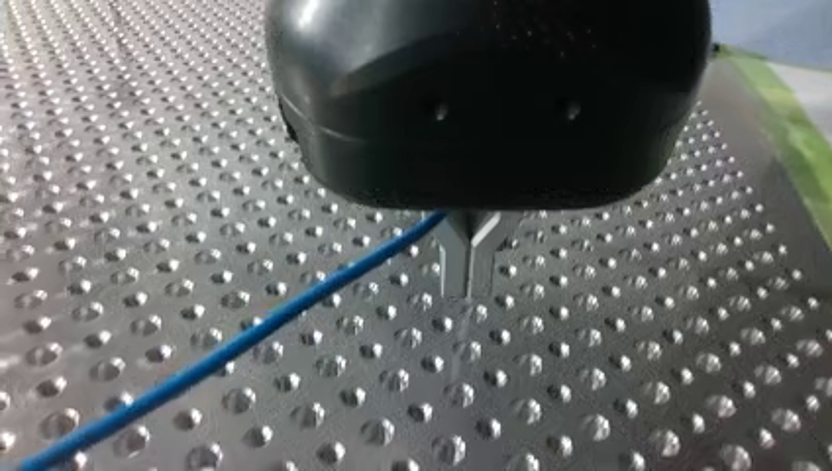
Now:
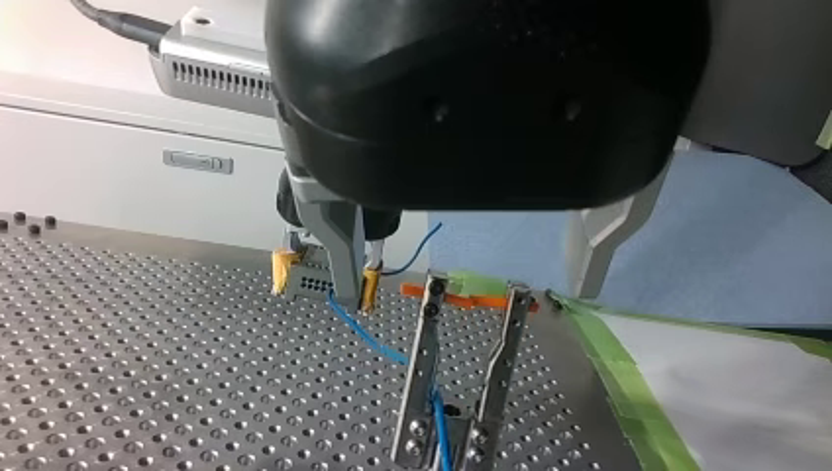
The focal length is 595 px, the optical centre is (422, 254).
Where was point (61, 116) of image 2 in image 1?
out of view
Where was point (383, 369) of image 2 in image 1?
hidden
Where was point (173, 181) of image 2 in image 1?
out of view
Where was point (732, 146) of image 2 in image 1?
out of view
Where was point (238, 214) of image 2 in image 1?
out of view
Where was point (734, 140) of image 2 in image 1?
out of view
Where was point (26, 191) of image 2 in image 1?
out of view
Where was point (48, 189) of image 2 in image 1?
out of view
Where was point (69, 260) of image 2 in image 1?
out of view
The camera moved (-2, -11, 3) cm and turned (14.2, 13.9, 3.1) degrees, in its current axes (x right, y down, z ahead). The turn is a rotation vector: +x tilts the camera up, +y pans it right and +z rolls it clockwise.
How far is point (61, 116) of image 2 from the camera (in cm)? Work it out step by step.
Same point in image 1: out of view, so can't triangulate
Depth by eye ≈ 100.4 cm
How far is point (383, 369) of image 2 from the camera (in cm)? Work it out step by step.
Same point in image 1: hidden, so can't triangulate
Depth by eye ≈ 44.5 cm
